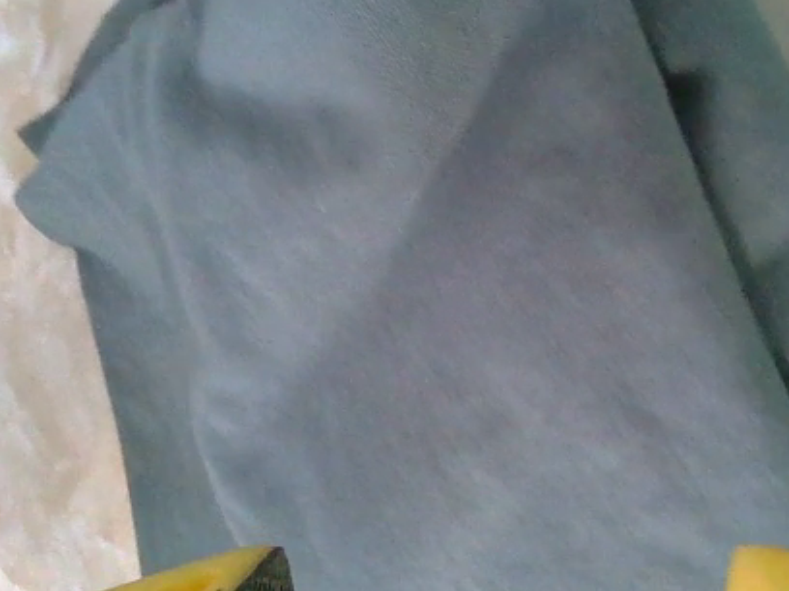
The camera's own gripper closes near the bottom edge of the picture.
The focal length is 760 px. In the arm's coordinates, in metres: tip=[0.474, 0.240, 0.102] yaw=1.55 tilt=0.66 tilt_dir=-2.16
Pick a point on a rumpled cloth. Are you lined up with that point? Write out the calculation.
Rumpled cloth: pixel (503, 369)
Where the gripper would land if lowered straight down: (649, 478)
Error right in the picture ≈ -0.029 m
Error up in the picture ≈ 0.016 m
Picture right, in the arm's axes = (cos(yaw), sin(yaw)) = (cos(1.55), sin(1.55)) = (0.021, 1.000)
Picture up, in the arm's axes = (-sin(yaw), cos(yaw)) = (-1.000, 0.021)
Move = error right * picture right + error up * picture up = -0.029 * (0.021, 1.000) + 0.016 * (-1.000, 0.021) = (-0.017, -0.029) m
Goal = tip + move = (0.474, 0.240) + (-0.017, -0.029) = (0.457, 0.211) m
Distance to move = sqrt((-0.017)^2 + (-0.029)^2) = 0.034 m
Lined up (within 0.02 m)? 0.034 >= 0.02, so no
